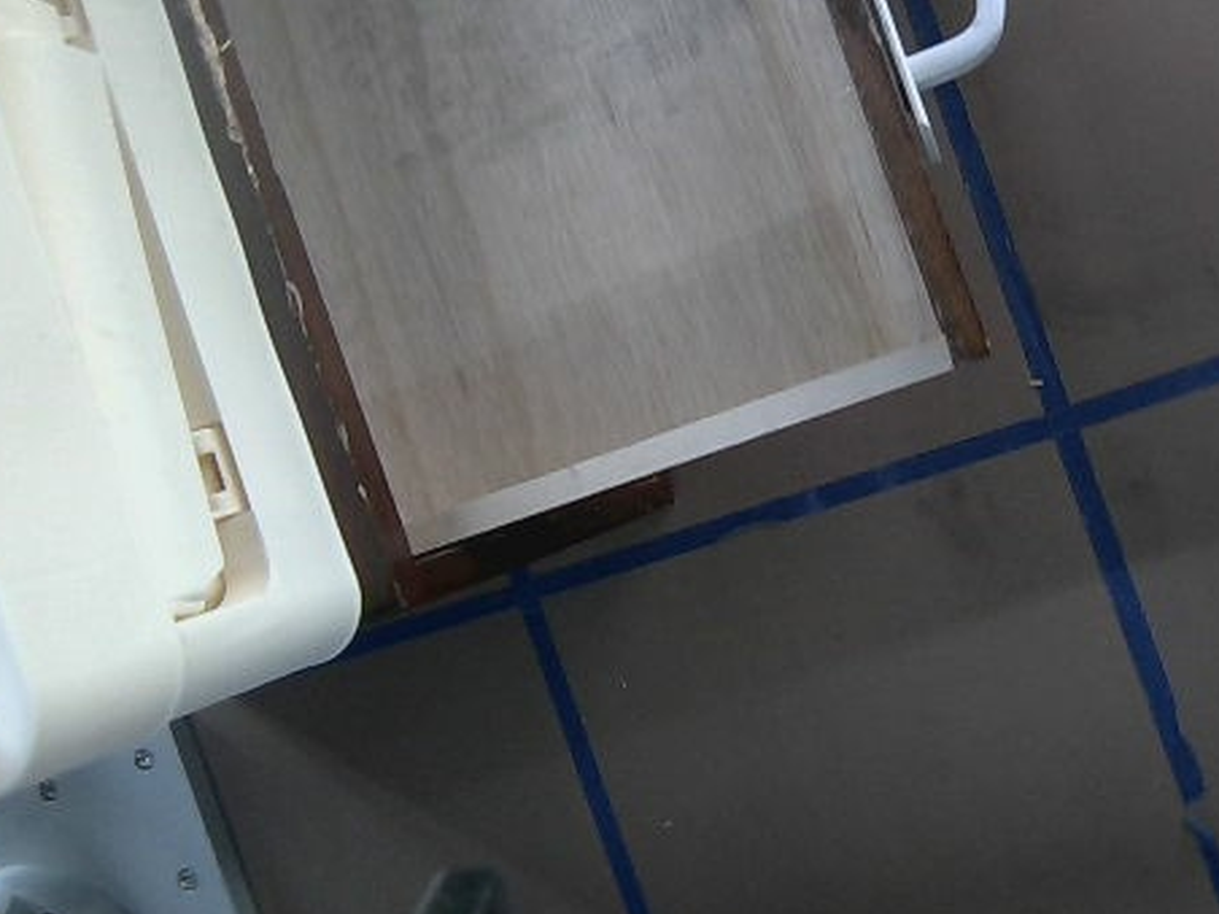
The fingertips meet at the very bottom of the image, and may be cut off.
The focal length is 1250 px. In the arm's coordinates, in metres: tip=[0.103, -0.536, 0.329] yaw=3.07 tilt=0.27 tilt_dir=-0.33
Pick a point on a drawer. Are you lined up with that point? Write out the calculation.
Drawer: at (570, 136)
Where the gripper would land: (1042, 558)
Gap right in the image: about -0.132 m
Gap up in the image: about 0.143 m
Image right, in the arm's axes = (cos(yaw), sin(yaw)) = (cos(3.07), sin(3.07)) = (-0.997, 0.072)
Image up, in the arm's axes = (-sin(yaw), cos(yaw)) = (-0.072, -0.997)
Move = gap right * image right + gap up * image up = -0.132 * (-0.997, 0.072) + 0.143 * (-0.072, -0.997) = (0.121, -0.152) m
New position = tip + move = (0.103, -0.536) + (0.121, -0.152) = (0.224, -0.688) m
Length of the move = sqrt(0.121^2 + (-0.152)^2) = 0.194 m
Lined up (within 0.02 m)? 0.194 >= 0.02, so no
